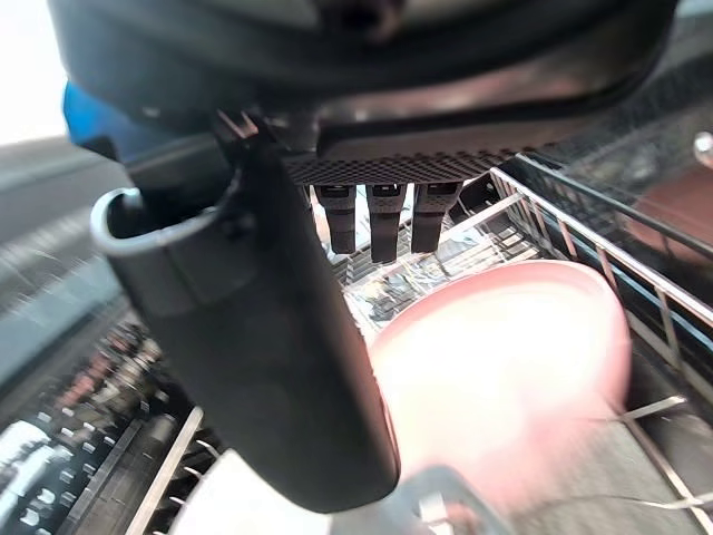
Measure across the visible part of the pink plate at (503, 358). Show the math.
Physical span: about 14.6 cm
Opposite edges: (480, 274), (541, 495)
Span in pixels = sqrt((541 - 480)^2 + (495 - 274)^2) = 229 px
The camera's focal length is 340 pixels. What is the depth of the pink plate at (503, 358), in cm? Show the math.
Distance from the camera = focal length * physical span / span in pixels = 340 * 14.6 / 229 = 21.7 cm
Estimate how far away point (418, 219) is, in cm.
15.4
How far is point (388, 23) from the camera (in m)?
0.039
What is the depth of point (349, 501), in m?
0.076
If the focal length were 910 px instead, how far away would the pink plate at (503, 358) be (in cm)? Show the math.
Distance from the camera = focal length * physical span / span in pixels = 910 * 14.6 / 229 = 58.0 cm
